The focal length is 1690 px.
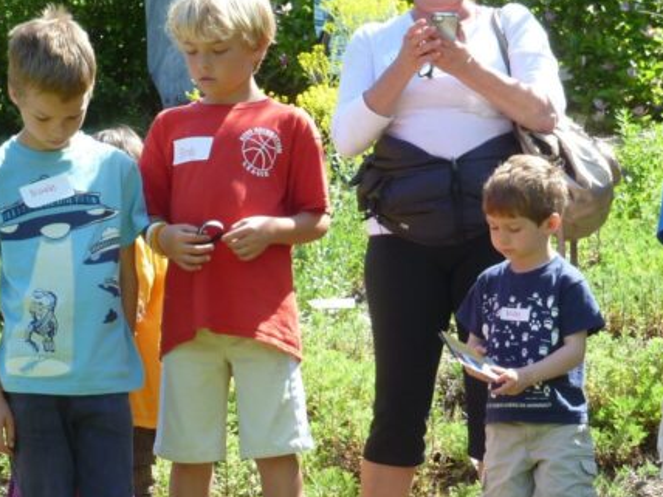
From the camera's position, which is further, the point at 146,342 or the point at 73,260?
the point at 146,342

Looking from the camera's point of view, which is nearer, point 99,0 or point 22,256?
point 22,256

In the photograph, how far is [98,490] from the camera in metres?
4.16

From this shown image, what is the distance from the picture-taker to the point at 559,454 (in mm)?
4505

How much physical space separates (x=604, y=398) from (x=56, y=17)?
2914mm

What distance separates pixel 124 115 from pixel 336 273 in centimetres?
600

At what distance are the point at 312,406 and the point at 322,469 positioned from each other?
36 centimetres

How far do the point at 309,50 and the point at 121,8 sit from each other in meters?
3.16

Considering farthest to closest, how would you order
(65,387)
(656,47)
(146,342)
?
(656,47)
(146,342)
(65,387)

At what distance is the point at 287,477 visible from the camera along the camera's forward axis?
14.7 ft

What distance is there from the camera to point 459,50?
4333 millimetres

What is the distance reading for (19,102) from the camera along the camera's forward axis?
429 centimetres

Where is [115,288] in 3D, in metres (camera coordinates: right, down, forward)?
(-0.54, 0.10, 4.23)

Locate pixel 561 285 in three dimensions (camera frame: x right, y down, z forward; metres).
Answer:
(0.61, 0.10, 4.48)

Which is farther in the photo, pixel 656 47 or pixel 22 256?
pixel 656 47

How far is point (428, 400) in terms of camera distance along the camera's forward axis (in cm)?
467

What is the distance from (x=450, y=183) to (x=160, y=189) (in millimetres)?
772

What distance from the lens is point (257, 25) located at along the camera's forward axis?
441cm

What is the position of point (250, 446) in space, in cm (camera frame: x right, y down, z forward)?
(-21, 52, 443)

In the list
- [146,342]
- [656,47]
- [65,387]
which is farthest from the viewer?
[656,47]

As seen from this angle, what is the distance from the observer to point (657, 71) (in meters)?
12.0

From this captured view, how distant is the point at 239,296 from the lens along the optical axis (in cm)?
439

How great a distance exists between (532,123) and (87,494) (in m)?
1.52
